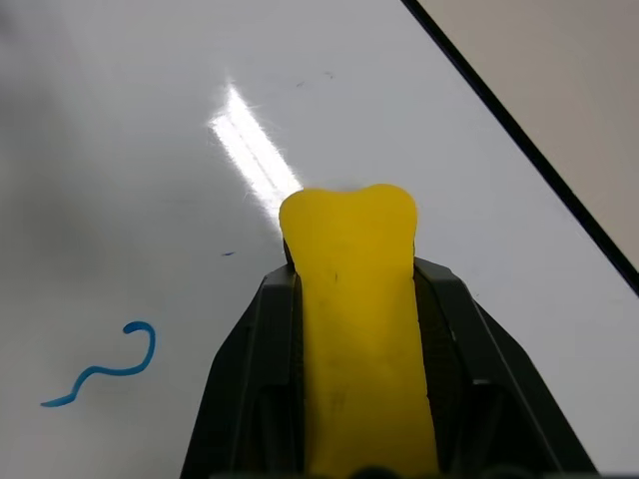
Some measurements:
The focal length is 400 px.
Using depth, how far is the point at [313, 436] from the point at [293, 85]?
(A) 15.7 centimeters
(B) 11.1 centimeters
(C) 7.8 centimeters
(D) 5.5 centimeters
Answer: B
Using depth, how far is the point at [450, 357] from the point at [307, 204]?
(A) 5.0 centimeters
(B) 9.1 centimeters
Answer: A
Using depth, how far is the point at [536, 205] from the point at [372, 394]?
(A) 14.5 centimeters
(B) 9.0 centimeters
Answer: B
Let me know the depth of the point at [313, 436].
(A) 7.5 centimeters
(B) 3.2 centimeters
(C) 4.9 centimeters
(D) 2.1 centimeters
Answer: A
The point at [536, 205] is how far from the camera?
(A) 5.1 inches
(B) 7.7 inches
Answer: A
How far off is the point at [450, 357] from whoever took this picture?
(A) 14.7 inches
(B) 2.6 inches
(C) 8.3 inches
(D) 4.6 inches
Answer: B
